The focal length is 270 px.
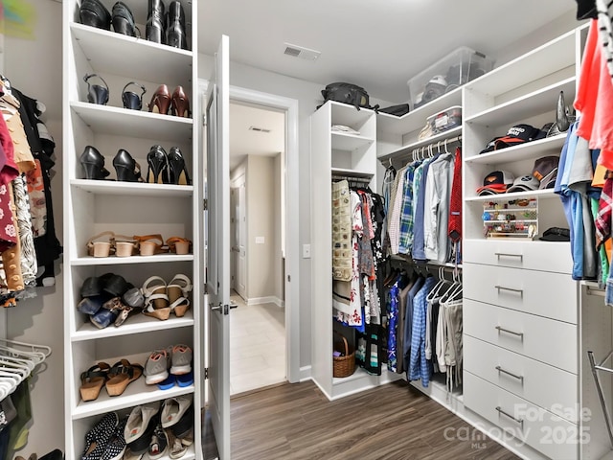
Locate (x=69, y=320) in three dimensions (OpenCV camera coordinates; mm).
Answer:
(-948, 362, 1070)

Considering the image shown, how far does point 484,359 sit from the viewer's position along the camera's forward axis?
5.34 ft

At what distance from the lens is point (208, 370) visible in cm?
189

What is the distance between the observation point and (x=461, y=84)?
190cm

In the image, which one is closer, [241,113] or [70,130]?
[70,130]

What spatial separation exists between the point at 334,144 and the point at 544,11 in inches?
57.9

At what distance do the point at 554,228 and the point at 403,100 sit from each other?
1.81m

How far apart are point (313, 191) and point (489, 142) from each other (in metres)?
1.30

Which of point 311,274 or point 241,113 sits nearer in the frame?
point 311,274

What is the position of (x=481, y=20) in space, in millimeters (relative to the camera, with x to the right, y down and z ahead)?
(1071, -1282, 1639)

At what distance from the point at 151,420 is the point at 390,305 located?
1.71 m

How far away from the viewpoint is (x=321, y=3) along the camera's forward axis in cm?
151

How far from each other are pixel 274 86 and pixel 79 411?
229cm

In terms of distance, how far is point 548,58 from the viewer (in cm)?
146

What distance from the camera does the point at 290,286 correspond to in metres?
2.24

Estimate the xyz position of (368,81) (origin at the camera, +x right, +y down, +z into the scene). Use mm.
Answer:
(540, -1293, 2338)

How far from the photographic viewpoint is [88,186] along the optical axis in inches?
44.6

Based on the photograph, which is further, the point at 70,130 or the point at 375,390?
the point at 375,390

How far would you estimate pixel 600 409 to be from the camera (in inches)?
51.6

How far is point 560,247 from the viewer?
1294mm

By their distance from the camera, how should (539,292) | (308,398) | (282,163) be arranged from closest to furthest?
(539,292) < (308,398) < (282,163)

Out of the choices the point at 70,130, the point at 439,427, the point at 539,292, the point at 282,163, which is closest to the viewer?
the point at 70,130

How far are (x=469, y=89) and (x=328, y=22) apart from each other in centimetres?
101
